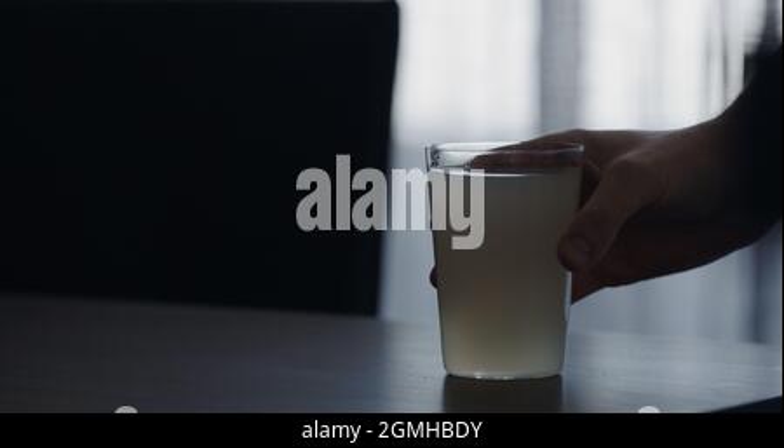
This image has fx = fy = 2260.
How long do you think the glass rim at (506, 156) is?
1. 12.1 cm 2. 5.7 cm 3. 3.9 cm 4. 8.3 cm
Answer:
4
Longest side of the glass base at (504, 375) — how long?
1. 6.1 cm 2. 12.3 cm 3. 24.8 cm 4. 50.0 cm
Answer:
1
real length of the glass of lemonade at (507, 260)?
1. 5.5 cm 2. 3.6 cm 3. 8.3 cm 4. 12.5 cm
Answer:
4
